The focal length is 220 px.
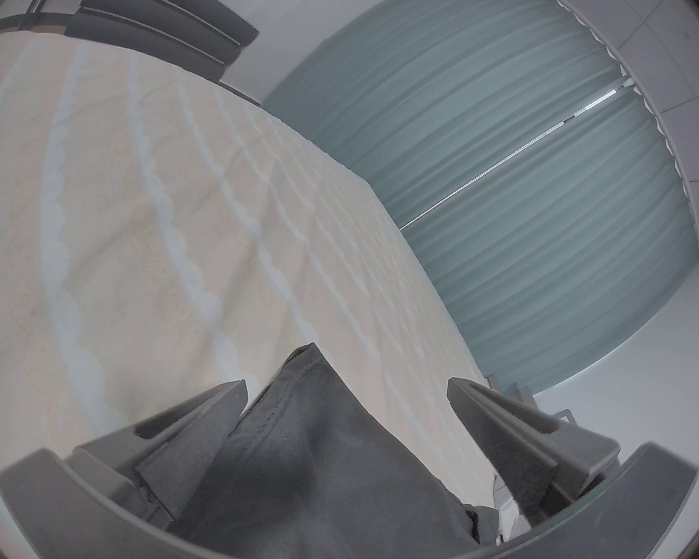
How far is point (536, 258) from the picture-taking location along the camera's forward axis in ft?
3.736

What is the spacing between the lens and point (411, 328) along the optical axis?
16.58 inches

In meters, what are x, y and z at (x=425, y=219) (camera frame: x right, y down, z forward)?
(0.494, -0.387, 1.344)

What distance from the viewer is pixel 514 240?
1.169 m

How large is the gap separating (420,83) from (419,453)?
1.822 metres

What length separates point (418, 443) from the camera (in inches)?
8.78

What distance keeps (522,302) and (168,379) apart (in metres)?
1.702

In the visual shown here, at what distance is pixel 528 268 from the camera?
117.0cm

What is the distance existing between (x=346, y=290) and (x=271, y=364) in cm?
15.7

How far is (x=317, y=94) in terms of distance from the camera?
1370 mm

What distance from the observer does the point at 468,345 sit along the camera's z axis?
1.415m

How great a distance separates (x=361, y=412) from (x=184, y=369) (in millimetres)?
146

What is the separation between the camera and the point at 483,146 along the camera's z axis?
110.0cm

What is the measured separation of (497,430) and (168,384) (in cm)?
13.8

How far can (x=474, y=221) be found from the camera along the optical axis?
1238 mm

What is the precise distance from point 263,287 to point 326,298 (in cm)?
8.1

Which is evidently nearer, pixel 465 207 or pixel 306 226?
pixel 306 226

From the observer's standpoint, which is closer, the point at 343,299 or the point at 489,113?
the point at 343,299

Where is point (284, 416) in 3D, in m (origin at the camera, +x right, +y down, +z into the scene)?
(-0.039, 0.083, 0.116)

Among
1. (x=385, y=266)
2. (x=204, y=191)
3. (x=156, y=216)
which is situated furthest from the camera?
(x=385, y=266)

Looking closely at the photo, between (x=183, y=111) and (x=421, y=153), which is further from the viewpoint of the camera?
(x=421, y=153)

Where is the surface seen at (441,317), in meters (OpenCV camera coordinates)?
(0.359, 0.147, 0.804)

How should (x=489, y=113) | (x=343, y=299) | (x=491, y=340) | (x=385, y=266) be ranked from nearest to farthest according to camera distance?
(x=343, y=299), (x=385, y=266), (x=489, y=113), (x=491, y=340)
